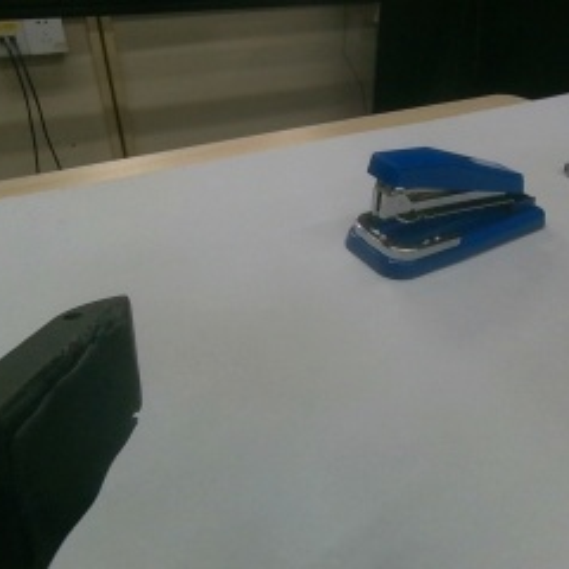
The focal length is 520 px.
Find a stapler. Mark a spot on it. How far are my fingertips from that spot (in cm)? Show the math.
Where the fingertips would meet: at (359, 319), depth ≈ 11.4 cm
Stapler: at (454, 207), depth ≈ 31.1 cm
Ahead = object depth - fingertip depth = 31.1 - 11.4 = 19.7 cm
Right of the fingertips ≈ 7.4 cm
Down from the fingertips ≈ -5.4 cm
Total distance = sqrt(ahead^2 + right^2 + down^2) = sqrt(19.7^2 + 7.4^2 + (-5.4)^2) = 21.7 cm
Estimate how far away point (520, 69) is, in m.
1.18
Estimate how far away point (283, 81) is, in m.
1.65
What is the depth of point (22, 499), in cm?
6.1
